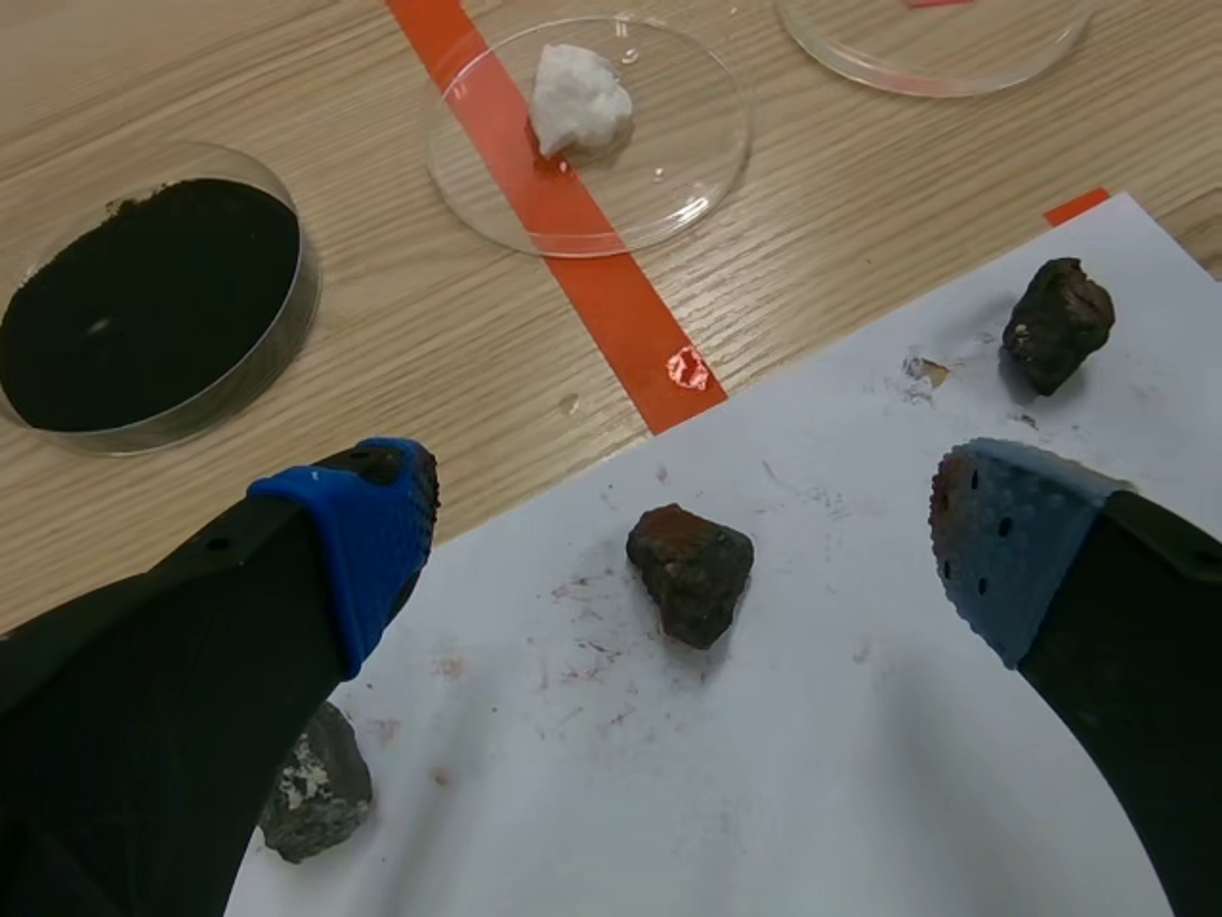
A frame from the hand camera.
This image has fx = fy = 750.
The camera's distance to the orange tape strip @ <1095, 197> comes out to 0.192 meters.
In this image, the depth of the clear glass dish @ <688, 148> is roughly 0.207 meters.
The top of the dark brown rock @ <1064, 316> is 0.021 meters above the table.
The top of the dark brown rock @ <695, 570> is 0.018 meters above the table.
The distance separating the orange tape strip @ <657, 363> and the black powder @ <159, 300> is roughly 0.132 meters.
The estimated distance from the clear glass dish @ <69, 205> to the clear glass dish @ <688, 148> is 0.178 meters.
